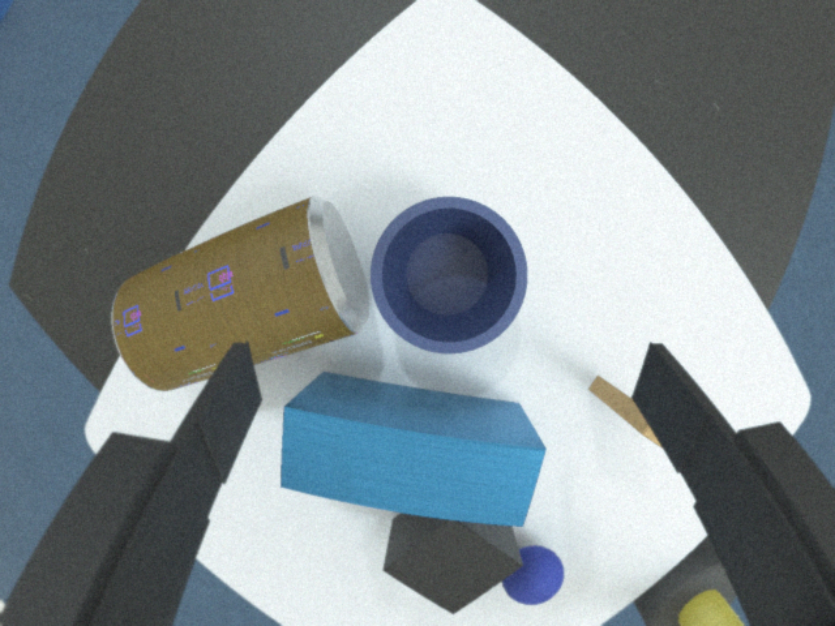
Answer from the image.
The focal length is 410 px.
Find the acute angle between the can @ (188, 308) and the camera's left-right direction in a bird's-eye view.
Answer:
About 17 degrees
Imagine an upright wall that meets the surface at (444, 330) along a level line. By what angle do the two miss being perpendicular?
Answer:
About 81 degrees
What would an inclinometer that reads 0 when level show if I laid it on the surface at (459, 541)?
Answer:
About 0 degrees
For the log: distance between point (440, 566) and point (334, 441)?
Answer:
About 8.9 centimeters
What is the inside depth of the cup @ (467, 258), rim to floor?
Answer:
About 4.2 centimeters
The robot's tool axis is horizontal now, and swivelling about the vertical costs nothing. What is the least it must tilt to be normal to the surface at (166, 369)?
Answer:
About 50 degrees
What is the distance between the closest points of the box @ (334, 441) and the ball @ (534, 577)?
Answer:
About 5.5 centimeters
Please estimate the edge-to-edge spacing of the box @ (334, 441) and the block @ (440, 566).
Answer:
About 0.6 centimeters
